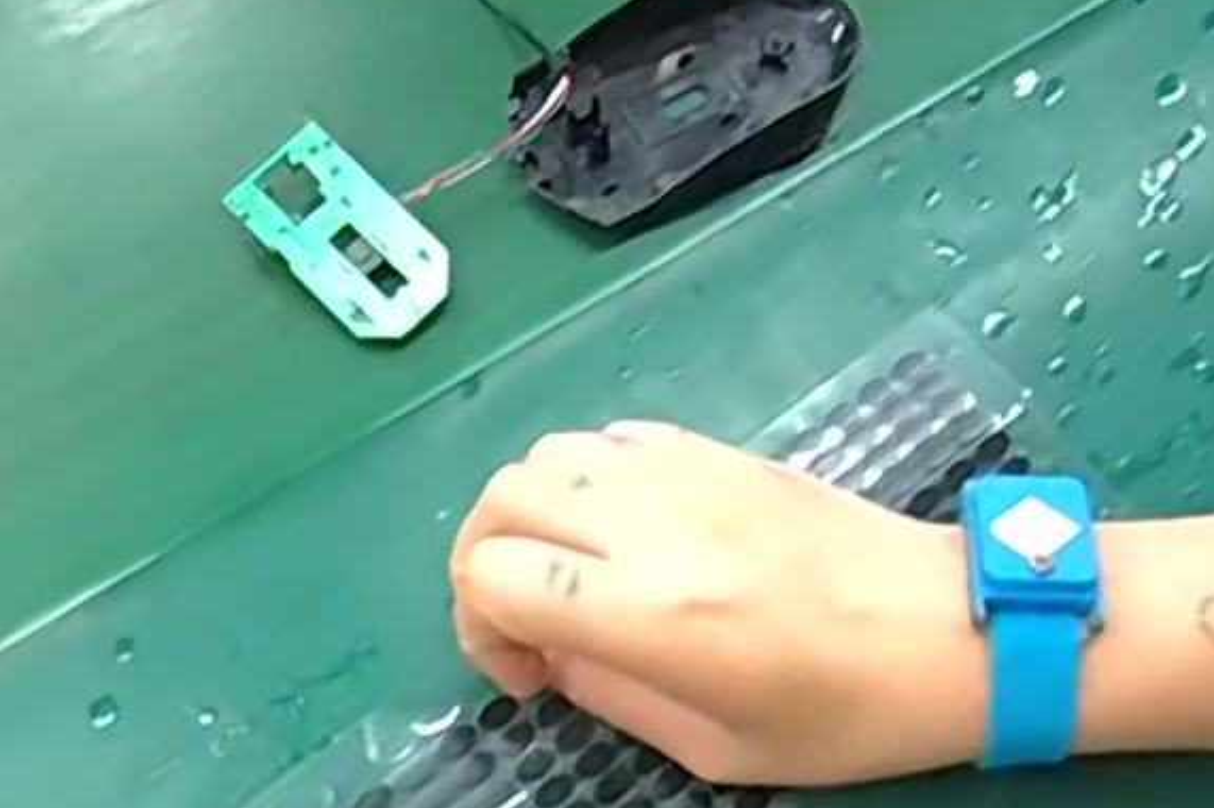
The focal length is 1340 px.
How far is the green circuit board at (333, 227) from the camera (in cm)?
39.3
